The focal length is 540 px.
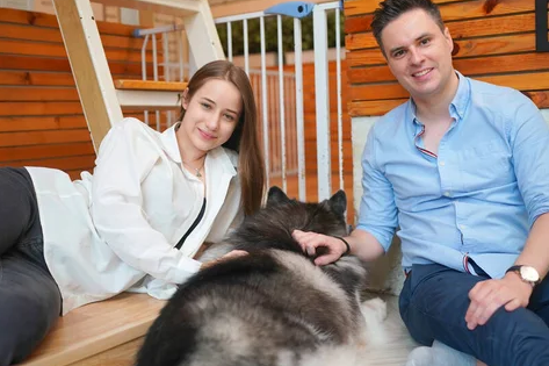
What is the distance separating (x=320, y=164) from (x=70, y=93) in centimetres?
201

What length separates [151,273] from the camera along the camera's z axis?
1786 mm

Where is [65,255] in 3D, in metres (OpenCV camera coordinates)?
(-0.65, 0.23, 1.73)

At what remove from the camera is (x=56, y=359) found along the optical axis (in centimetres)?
142

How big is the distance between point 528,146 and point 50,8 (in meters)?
5.80

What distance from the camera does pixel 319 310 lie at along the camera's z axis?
151 centimetres

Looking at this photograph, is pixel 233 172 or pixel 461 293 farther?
pixel 233 172

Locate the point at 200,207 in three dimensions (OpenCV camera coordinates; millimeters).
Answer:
(-275, 90, 2035)

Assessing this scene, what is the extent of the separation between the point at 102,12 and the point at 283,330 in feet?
20.3

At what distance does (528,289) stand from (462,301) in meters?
0.19

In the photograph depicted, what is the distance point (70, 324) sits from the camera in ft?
5.42

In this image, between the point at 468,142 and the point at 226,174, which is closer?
the point at 468,142

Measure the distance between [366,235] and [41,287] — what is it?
3.58ft

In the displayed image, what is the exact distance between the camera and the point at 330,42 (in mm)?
5923

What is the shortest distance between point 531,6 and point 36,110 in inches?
115

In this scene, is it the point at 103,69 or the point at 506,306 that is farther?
the point at 103,69

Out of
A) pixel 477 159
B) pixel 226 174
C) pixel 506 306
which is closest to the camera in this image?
pixel 506 306

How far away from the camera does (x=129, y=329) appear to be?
1.62m

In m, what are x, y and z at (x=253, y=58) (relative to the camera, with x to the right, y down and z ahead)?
(-0.25, -1.49, 6.54)

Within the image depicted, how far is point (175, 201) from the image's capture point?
1968 millimetres

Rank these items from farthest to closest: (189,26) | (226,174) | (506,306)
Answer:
1. (189,26)
2. (226,174)
3. (506,306)

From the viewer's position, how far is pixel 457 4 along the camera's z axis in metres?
2.10

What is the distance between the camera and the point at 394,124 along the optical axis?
198 centimetres
